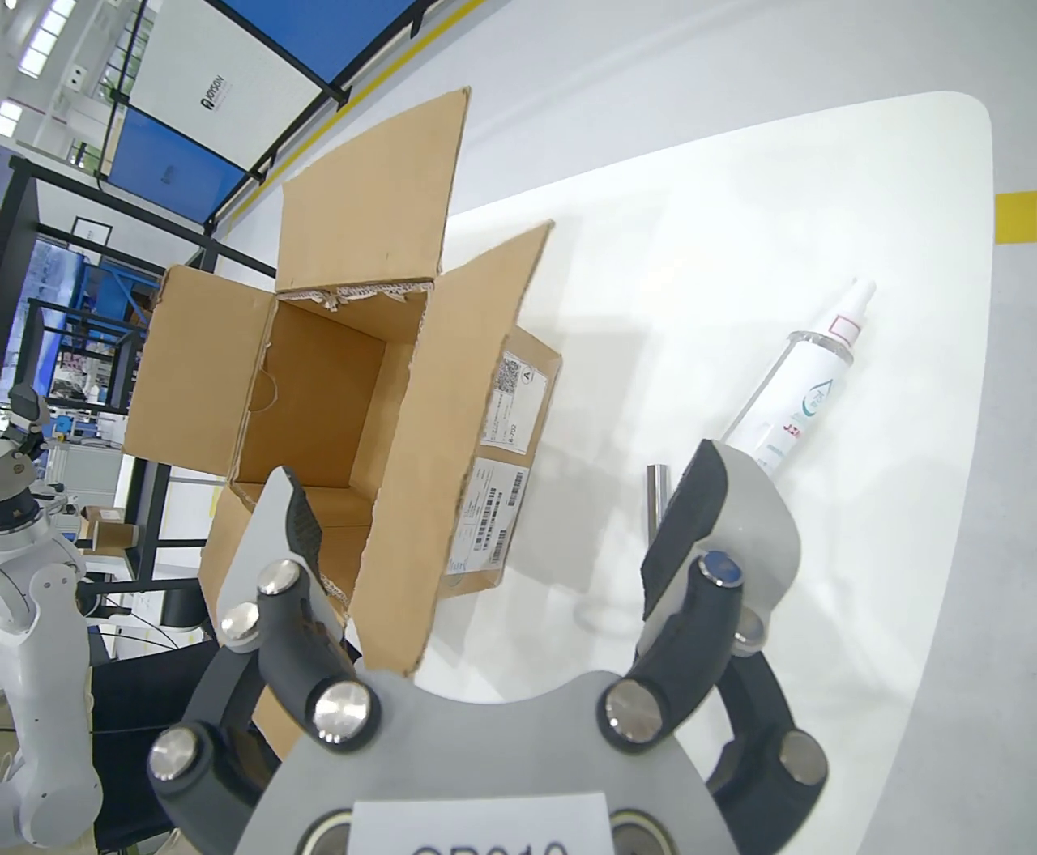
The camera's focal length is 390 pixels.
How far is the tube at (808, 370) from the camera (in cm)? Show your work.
Actual size ≈ 3.3 cm
Edges: (783, 352), (832, 386)
Size in the image = √((832 − 783)² + (386 − 352)²) = 60 px
Distance = focal length × actual size / size in the image = 390 × 3.3 / 60 = 21.4 cm
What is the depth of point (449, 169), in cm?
24.5
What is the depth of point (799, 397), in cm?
21.9
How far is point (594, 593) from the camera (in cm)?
32.3
